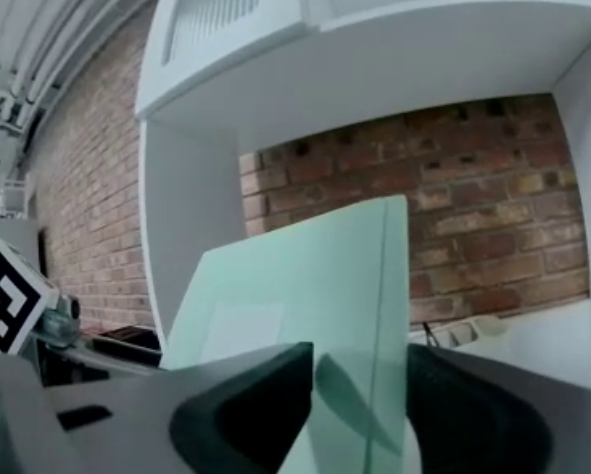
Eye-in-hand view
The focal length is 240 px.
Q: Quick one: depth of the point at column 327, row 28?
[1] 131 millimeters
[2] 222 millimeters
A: [2]
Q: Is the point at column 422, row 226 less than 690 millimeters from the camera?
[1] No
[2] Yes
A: [2]
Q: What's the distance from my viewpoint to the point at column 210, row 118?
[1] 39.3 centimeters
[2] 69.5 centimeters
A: [1]
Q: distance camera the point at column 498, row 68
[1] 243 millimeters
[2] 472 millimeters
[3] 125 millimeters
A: [1]
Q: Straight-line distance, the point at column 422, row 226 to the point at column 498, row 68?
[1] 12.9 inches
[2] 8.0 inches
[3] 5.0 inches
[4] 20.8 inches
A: [1]
